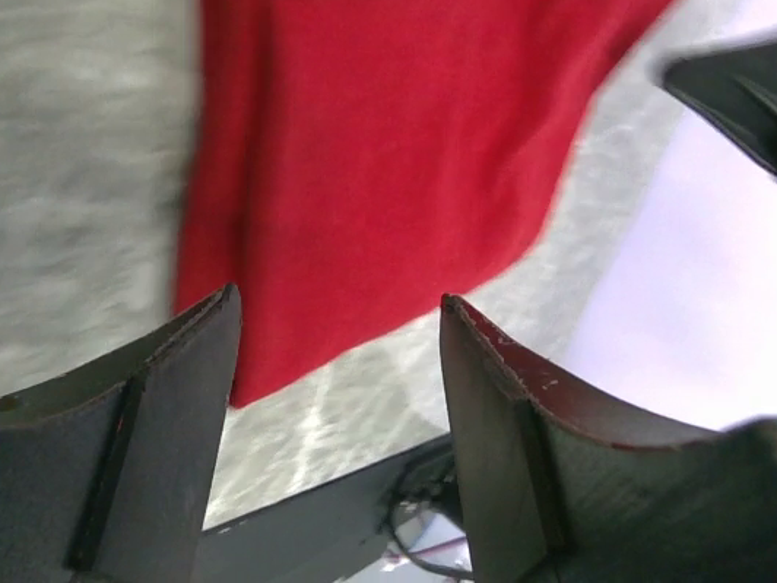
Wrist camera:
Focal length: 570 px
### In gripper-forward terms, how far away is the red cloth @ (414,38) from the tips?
Approximately 11.5 cm.

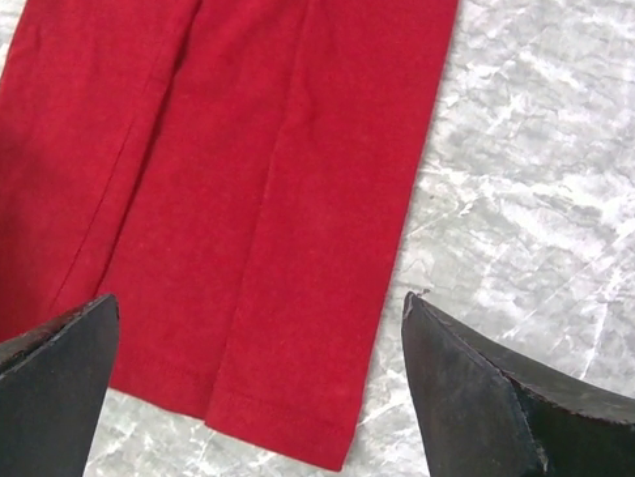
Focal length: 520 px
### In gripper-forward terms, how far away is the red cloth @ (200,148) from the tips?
Approximately 17.3 cm.

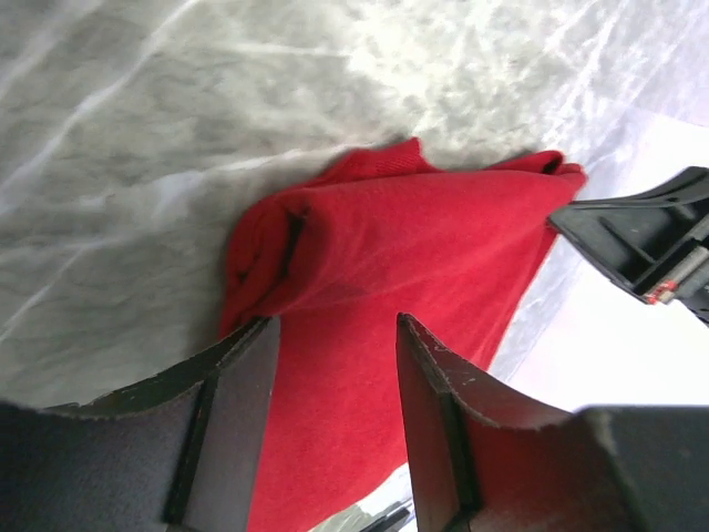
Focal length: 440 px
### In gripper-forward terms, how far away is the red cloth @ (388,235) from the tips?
Approximately 1.9 cm.

